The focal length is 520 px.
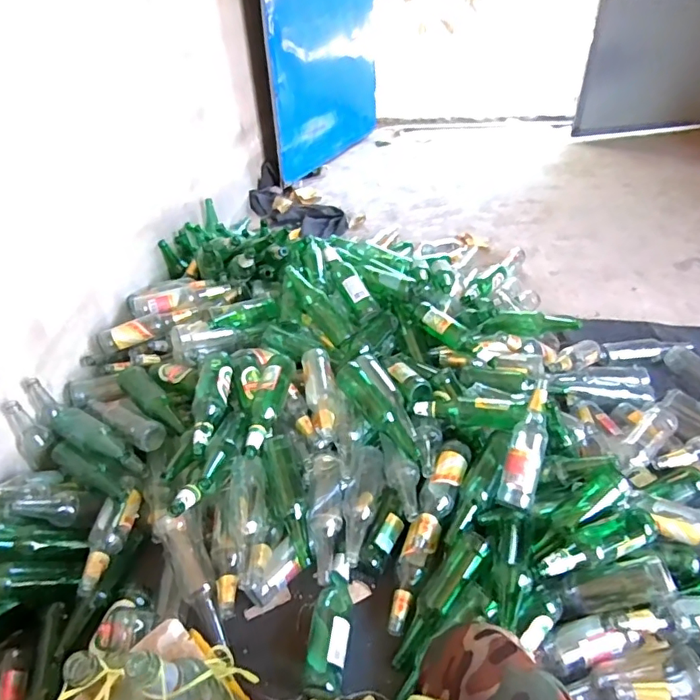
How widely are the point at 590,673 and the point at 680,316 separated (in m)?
1.293

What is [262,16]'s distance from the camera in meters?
2.239

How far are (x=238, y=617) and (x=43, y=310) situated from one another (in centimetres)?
83.9

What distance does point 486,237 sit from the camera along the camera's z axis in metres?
2.196

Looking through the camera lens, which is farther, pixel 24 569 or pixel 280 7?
pixel 280 7

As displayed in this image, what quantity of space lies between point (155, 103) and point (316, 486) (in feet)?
4.457

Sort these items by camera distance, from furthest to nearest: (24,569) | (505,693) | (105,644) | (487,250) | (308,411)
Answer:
1. (487,250)
2. (308,411)
3. (24,569)
4. (105,644)
5. (505,693)

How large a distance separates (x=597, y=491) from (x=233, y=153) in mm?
1990

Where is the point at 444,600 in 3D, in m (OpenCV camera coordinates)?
(0.175, 0.463, 0.958)

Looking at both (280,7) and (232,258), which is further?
(280,7)

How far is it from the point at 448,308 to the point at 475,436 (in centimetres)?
44.9

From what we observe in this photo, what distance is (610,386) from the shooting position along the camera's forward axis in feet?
4.376

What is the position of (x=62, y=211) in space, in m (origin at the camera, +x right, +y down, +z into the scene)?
(-0.718, -0.344, 1.290)

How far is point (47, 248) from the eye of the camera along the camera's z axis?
124.9 centimetres

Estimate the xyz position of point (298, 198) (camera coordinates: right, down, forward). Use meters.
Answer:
(-0.253, -0.744, 2.533)

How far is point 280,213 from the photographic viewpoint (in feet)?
7.803

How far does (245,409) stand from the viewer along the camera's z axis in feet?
3.780

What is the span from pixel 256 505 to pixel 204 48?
1.773 meters

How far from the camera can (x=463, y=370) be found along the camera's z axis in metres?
1.311

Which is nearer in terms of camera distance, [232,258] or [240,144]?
[232,258]

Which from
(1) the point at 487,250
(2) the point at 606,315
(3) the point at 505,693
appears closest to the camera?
(3) the point at 505,693

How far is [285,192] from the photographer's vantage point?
8.697 feet

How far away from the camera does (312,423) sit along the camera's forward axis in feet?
3.842
